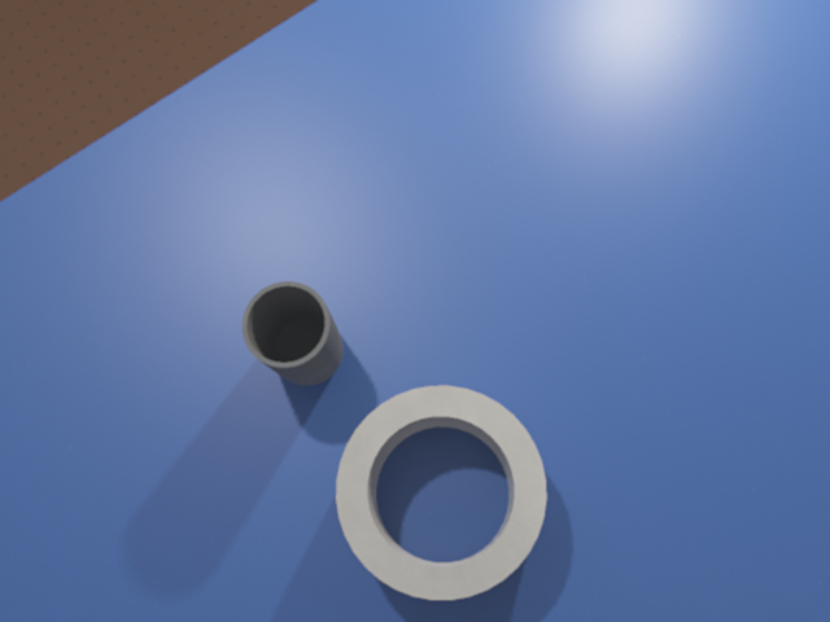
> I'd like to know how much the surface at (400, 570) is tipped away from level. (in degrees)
0
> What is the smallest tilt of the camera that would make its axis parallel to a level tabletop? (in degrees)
75
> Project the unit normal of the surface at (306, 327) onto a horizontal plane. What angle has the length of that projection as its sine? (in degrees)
0
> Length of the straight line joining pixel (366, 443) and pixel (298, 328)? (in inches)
4
